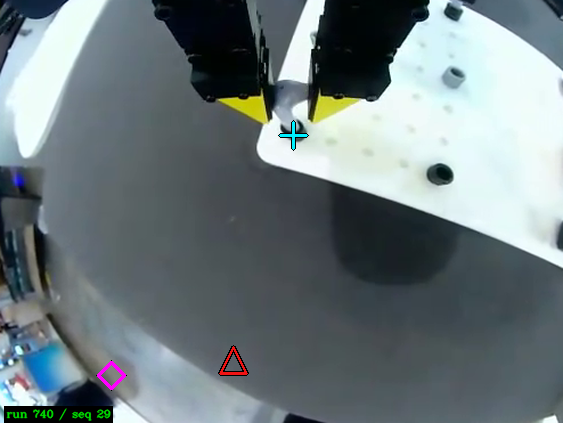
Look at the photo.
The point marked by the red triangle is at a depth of 151 millimetres.
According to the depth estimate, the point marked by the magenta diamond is 1334 millimetres from the camera.
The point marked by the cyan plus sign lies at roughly 123 millimetres from the camera.
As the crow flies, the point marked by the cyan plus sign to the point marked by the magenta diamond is 2429 millimetres.
